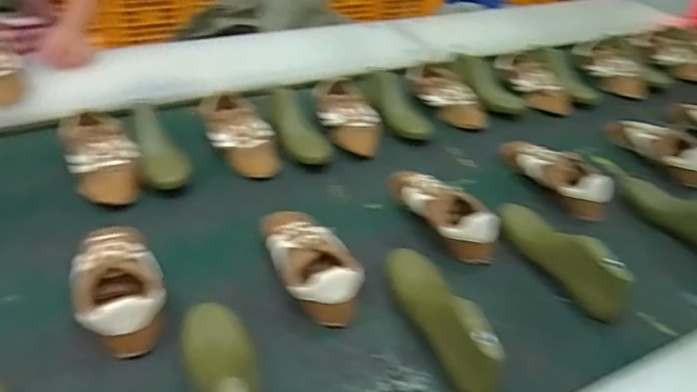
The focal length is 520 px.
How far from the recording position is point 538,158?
93.8 centimetres

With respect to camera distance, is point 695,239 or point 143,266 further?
point 695,239

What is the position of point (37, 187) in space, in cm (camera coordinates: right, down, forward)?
(-49.6, -1.3, 83.8)

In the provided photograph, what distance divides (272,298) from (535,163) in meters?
0.53

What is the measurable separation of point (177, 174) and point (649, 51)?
1.31 m

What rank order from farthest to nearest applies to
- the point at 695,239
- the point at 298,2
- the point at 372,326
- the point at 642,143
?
the point at 298,2 → the point at 642,143 → the point at 695,239 → the point at 372,326

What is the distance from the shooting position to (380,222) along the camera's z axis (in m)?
0.86

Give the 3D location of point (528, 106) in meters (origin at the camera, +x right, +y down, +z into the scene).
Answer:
(0.403, -0.199, 1.175)

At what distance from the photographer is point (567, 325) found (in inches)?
28.29

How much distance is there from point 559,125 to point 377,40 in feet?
1.67

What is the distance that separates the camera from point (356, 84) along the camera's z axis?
1102 mm

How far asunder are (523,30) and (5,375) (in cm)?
155.4

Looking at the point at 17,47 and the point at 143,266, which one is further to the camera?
the point at 17,47

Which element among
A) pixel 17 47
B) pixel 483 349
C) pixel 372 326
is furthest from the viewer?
pixel 17 47

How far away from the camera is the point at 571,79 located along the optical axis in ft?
4.08

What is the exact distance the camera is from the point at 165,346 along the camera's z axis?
2.050 feet

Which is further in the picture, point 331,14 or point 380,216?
point 331,14

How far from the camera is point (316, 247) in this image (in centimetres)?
71.6

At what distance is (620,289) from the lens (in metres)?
0.67

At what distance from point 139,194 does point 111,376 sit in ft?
1.09

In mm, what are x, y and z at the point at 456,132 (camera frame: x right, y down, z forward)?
(220, -130, 1076)

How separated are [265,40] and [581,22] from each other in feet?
3.35

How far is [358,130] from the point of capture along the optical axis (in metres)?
1.02
